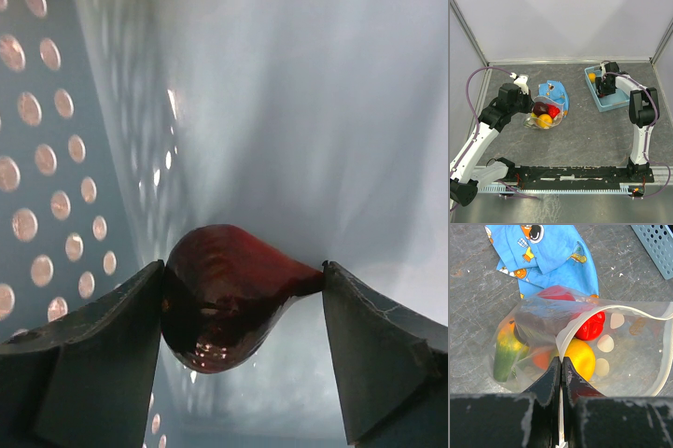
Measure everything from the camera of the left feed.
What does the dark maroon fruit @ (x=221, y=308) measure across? ~5.0 centimeters
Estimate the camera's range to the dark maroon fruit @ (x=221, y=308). ~11.4 centimeters
